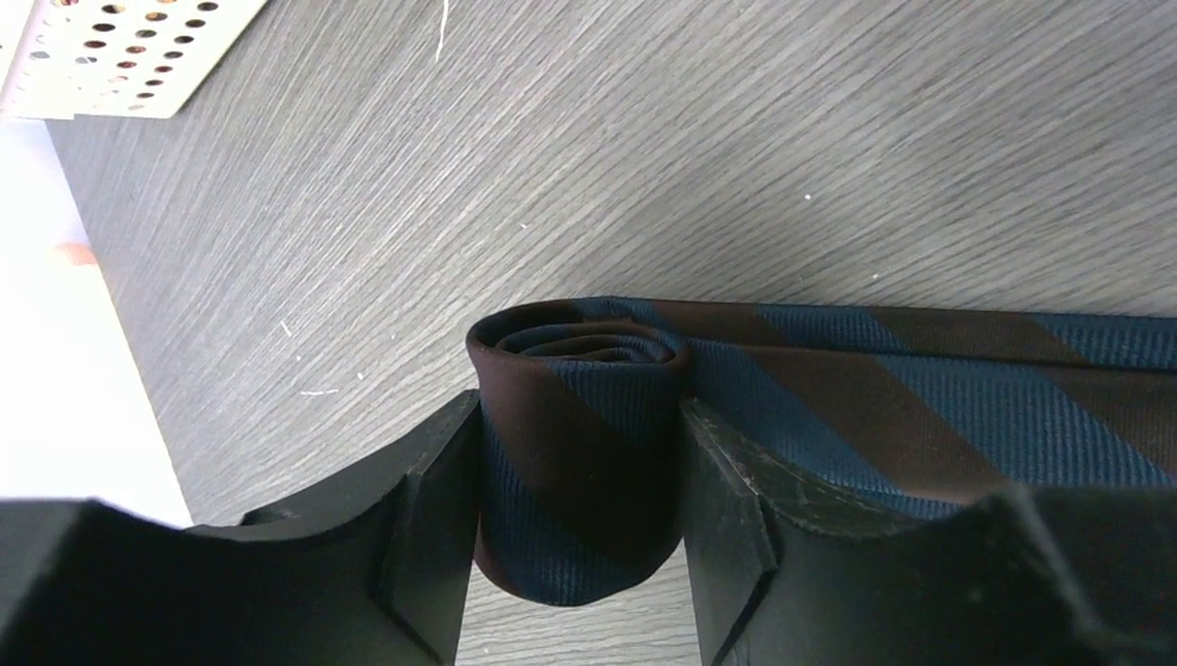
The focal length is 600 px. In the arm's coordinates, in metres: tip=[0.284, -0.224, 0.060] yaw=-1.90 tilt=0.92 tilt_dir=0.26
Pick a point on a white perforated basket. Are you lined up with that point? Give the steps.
White perforated basket: at (100, 58)
Where the gripper would land, going straight down: (664, 375)
Error right in the picture ≈ -0.266 m
Error up in the picture ≈ 0.125 m
Picture right, in the arm's axes = (cos(yaw), sin(yaw)) = (cos(-1.90), sin(-1.90)) = (-0.323, -0.946)
Picture up, in the arm's axes = (-sin(yaw), cos(yaw)) = (0.946, -0.323)
Move = error right × picture right + error up × picture up = -0.266 × (-0.323, -0.946) + 0.125 × (0.946, -0.323) = (0.204, 0.211) m
Target = tip + move = (0.284, -0.224) + (0.204, 0.211) = (0.488, -0.013) m
Length of the move = √(0.204² + 0.211²) = 0.293 m
Lined up (within 0.02 m)? 0.293 ≥ 0.02, so no
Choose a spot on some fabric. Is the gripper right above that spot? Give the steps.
Fabric: at (929, 405)
Where the gripper would land, going straight down: (664, 375)
Error right in the picture ≈ 0.074 m
Error up in the picture ≈ 0.004 m
Picture right, in the arm's axes = (cos(yaw), sin(yaw)) = (cos(-1.90), sin(-1.90)) = (-0.323, -0.946)
Picture up, in the arm's axes = (-sin(yaw), cos(yaw)) = (0.946, -0.323)
Move = error right × picture right + error up × picture up = 0.074 × (-0.323, -0.946) + 0.004 × (0.946, -0.323) = (-0.020, -0.071) m
Target = tip + move = (0.284, -0.224) + (-0.020, -0.071) = (0.264, -0.295) m
Length of the move = √((-0.020)² + (-0.071)²) = 0.074 m
Lined up (within 0.02 m)? 0.074 ≥ 0.02, so no
